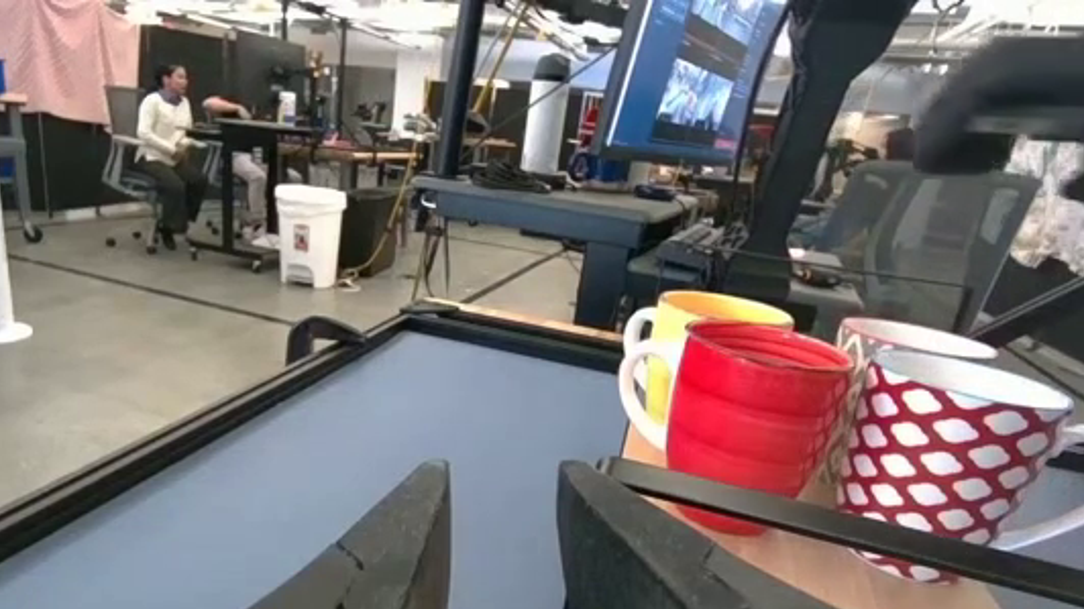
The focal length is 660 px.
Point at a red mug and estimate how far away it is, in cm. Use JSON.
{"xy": [958, 434], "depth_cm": 32.0}
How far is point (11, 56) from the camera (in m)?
3.70
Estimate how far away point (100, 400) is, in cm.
220.2
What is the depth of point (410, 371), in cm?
68.4
